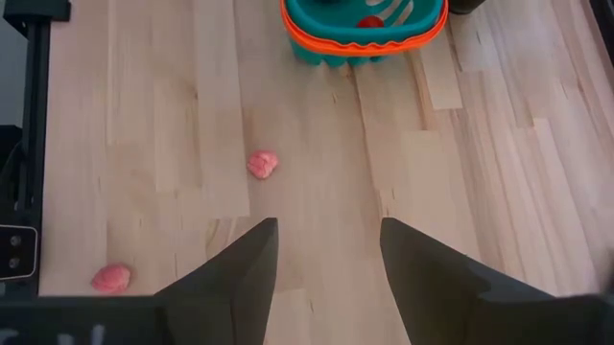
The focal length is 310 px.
Q1. Width of the small pink toy fruit greater than 6 centimeters? (yes/no)
A1. No.

Q2. Distance of the small pink toy fruit from the lens, in cm? Reply in plain English.
A2. Maybe 32.3 centimeters.

Q3. Give me the range from the camera to the ribbed teal orange-rimmed plastic tupperware. [cm] Reply in plain English.
A3. About 29.2 centimeters.

